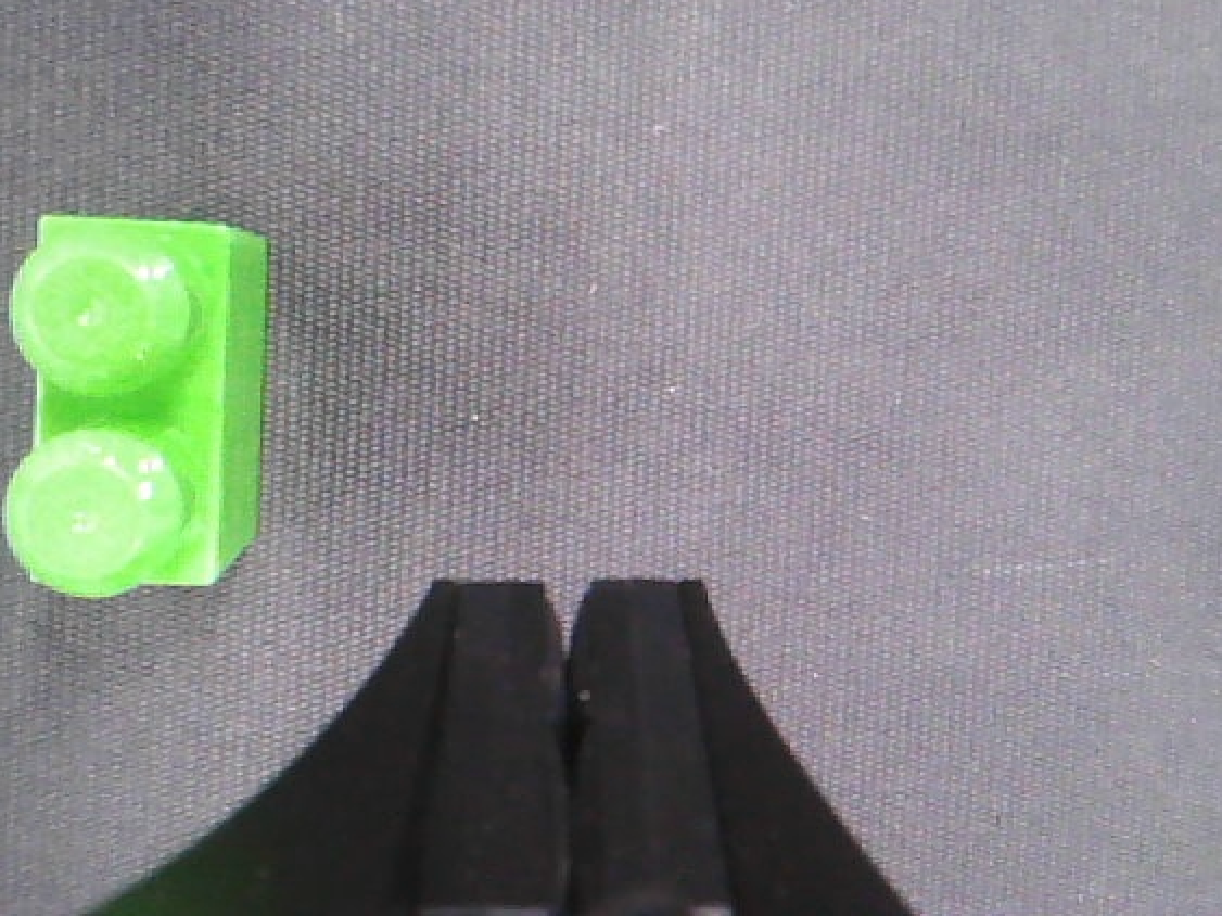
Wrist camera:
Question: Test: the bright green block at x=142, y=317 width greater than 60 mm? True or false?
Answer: false

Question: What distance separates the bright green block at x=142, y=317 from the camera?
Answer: 17.4 cm

